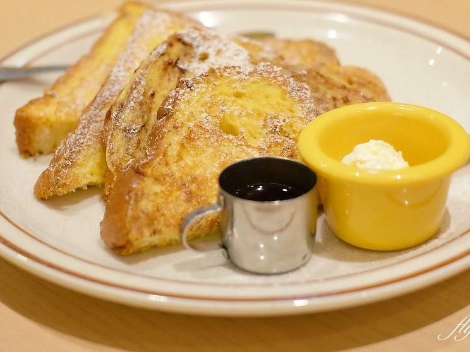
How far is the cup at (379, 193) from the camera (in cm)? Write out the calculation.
Endpoints: (299, 155), (469, 155)
Actual size ≈ 6.9 cm
Apparent size = 469 − 299 = 170 px
Focal length ≈ 950 px
Distance from the camera = focal length × actual size ÷ apparent size = 950 × 6.9 ÷ 170 = 38.6 cm
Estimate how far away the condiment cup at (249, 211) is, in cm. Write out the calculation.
Endpoints: (182, 221), (316, 220)
Actual size ≈ 5.3 cm
Apparent size = √((316 − 182)² + (221 − 220)²) = 134 px
Distance from the camera = focal length × actual size ÷ apparent size = 950 × 5.3 ÷ 134 = 37.6 cm
